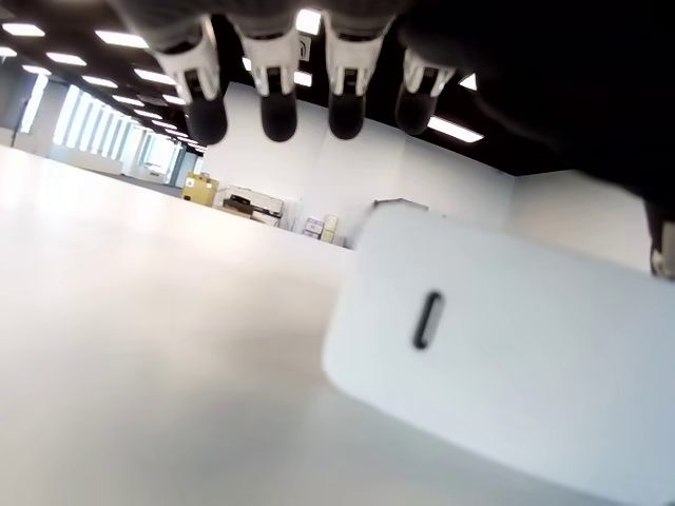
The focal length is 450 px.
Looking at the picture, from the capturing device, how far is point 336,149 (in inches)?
251.77

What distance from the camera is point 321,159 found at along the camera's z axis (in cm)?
638.1

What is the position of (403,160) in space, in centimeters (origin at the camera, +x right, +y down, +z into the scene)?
(99.2, -139.5, 647.8)

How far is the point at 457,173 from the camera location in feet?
21.511

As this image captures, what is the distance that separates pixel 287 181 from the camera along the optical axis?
20.835 feet

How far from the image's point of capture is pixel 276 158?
6.338 meters

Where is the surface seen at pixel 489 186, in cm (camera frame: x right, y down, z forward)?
(240.8, -107.1, 660.5)

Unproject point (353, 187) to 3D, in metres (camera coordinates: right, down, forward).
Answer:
(0.244, -0.972, 6.403)

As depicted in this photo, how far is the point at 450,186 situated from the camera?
6.538 meters

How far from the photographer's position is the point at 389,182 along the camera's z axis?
644.7 cm

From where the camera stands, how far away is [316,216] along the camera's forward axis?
638.4cm

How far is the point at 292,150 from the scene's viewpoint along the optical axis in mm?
6351
